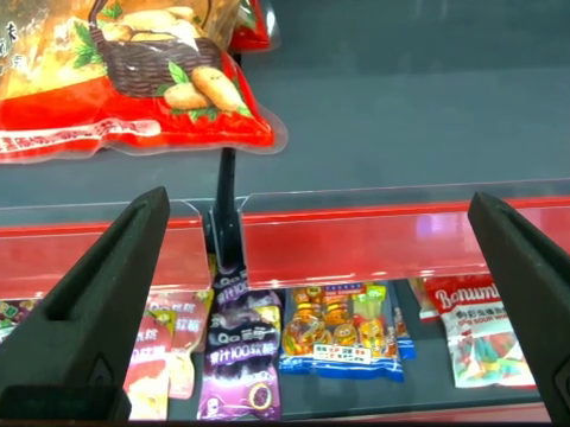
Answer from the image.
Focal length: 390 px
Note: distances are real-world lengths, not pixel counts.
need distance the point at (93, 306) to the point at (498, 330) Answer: 58.7 cm
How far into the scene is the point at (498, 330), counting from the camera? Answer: 53.6 cm
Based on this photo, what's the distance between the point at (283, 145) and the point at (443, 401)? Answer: 45.4 cm
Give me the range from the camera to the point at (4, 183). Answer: 21.7 cm
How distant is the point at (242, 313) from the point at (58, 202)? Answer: 40.3 cm
